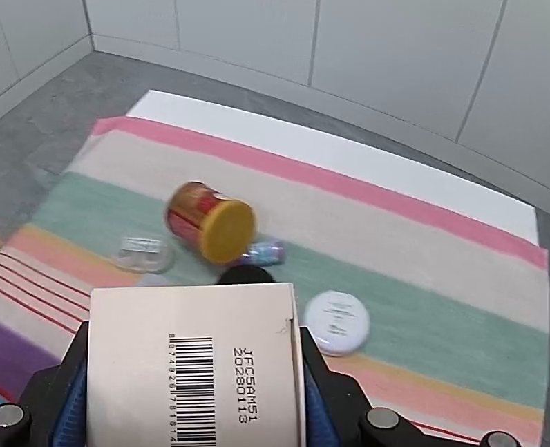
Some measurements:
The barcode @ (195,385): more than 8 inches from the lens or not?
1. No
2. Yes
1. No
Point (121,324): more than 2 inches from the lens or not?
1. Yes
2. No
1. Yes
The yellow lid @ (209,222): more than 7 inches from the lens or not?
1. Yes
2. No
1. Yes
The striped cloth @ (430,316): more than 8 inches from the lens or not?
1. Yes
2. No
1. Yes
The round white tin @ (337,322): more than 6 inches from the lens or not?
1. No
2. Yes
2. Yes
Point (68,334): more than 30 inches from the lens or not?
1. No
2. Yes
1. No
